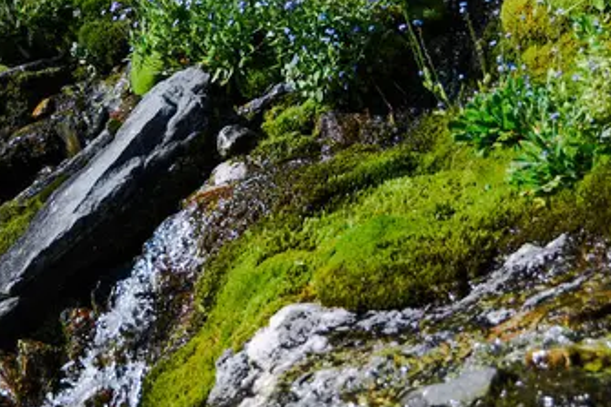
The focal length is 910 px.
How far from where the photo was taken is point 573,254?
3878mm

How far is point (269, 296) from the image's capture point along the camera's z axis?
14.6 feet

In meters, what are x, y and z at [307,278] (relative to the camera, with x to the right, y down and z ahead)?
(0.01, 0.36, 4.45)

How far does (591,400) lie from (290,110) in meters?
3.73

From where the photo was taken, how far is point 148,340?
17.5 feet

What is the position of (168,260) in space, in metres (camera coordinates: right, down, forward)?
(-0.85, 0.35, 5.66)

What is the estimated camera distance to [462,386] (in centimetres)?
307

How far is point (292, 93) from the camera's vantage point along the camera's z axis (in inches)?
252

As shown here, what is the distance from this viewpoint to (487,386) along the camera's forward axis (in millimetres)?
3014

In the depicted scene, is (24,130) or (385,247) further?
(24,130)

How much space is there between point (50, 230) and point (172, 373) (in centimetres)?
170

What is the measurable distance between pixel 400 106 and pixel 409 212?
59.3 inches

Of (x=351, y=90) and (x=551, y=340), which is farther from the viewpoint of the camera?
(x=351, y=90)

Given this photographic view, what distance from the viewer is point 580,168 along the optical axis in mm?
4235

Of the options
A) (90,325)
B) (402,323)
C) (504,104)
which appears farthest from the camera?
(90,325)

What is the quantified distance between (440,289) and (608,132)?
3.35 feet

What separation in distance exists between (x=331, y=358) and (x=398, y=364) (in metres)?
0.34

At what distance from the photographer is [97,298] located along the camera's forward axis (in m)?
5.76

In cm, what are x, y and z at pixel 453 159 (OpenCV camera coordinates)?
(82, -25, 520)

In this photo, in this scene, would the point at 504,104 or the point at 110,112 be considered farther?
the point at 110,112

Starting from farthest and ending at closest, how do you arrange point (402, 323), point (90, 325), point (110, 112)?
1. point (110, 112)
2. point (90, 325)
3. point (402, 323)

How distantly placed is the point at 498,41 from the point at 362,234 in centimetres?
210

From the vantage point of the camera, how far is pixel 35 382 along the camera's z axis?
17.9 ft
